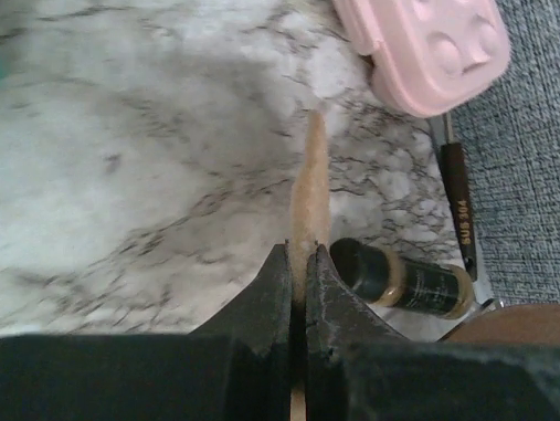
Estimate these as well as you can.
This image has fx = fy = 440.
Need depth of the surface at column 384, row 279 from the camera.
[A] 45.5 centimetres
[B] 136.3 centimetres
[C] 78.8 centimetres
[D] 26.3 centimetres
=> [D]
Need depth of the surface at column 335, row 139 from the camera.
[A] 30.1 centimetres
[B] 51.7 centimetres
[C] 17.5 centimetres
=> [A]
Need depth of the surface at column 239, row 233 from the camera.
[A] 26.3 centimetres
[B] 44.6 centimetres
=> [A]
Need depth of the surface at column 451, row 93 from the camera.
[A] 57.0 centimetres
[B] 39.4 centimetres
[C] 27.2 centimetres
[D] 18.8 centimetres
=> [C]
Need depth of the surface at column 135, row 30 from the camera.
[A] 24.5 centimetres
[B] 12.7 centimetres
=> [A]
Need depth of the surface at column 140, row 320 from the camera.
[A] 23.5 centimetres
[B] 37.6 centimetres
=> [A]
